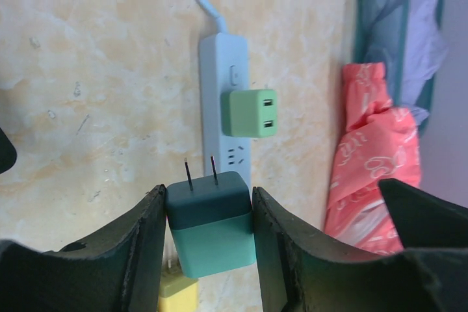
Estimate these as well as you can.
[request] After a horizontal flip of the picture, which one should I tell a viewer is the leftmost, the yellow plug at (x=177, y=286) or the light green plug at (x=248, y=105)?
[reply] The light green plug.
[request] From the camera's angle, does the light green plug at (x=248, y=105) head right if it's pushed away from the yellow plug at (x=177, y=286)?
[reply] Yes.
[request] Reading the photo row by row from the bottom, which of the teal plug at (x=208, y=205) or the yellow plug at (x=177, y=286) would you reach first?
[reply] The yellow plug.
[request] If the yellow plug at (x=177, y=286) and the teal plug at (x=208, y=205) swapped places, would the yellow plug at (x=177, y=286) look bigger to the camera afterward?
[reply] Yes.
